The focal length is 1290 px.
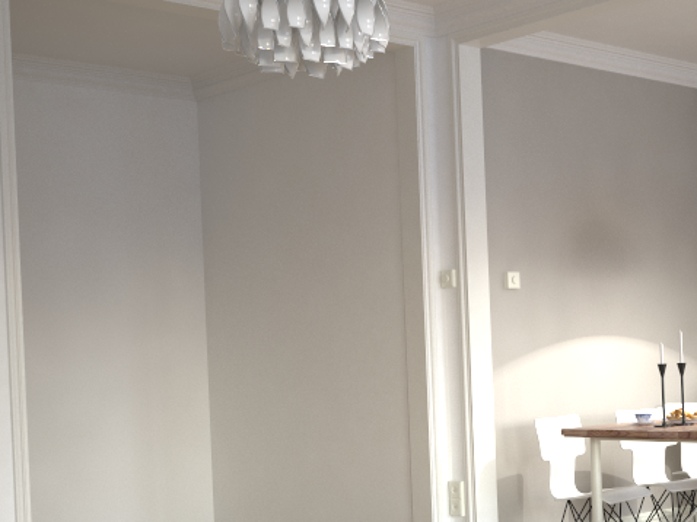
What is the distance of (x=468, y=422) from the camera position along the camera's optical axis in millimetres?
6218

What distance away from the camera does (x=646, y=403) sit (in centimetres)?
726

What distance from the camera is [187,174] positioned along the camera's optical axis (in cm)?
785

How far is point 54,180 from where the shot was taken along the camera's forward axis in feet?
24.1

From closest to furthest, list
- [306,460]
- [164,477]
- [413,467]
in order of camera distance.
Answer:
1. [413,467]
2. [306,460]
3. [164,477]

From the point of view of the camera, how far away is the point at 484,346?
248 inches

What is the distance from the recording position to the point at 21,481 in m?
4.96

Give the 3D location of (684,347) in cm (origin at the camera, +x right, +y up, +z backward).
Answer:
(199, -51, -751)

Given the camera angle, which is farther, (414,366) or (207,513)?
(207,513)

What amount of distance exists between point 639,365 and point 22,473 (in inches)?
144

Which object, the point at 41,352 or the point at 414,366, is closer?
the point at 414,366

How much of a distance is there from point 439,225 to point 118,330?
214cm

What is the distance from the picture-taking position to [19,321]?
504cm

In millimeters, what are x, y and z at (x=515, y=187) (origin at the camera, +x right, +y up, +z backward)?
(867, 384, -6722)

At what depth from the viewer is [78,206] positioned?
24.3 feet

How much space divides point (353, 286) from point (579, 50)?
1.80 meters

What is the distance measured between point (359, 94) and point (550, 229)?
4.02 ft

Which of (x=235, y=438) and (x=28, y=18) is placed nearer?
(x=28, y=18)

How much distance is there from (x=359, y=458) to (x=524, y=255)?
1.36m

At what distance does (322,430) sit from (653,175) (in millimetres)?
2431

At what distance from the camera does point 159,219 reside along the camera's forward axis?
7.71 metres

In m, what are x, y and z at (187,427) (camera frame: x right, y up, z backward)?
(-0.94, -0.98, -7.70)

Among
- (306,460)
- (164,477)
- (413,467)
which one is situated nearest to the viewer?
(413,467)
